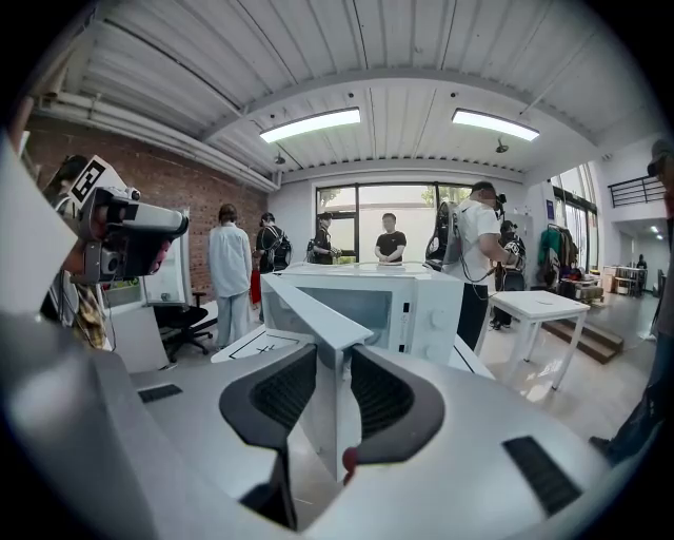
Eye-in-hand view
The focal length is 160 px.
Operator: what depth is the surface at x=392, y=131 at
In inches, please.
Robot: 74.6 inches, roughly.
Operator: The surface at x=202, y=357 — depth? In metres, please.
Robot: Estimated at 1.329 metres.
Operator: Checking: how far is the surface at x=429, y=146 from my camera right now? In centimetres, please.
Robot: The surface at x=429, y=146 sits about 212.1 centimetres away.
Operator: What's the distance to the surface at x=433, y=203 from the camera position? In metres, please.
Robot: About 2.955 metres from the camera.
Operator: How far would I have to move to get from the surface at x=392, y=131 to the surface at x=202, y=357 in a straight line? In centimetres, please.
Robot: I'd say 387.6 centimetres.
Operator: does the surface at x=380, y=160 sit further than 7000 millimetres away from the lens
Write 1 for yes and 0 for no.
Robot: 0
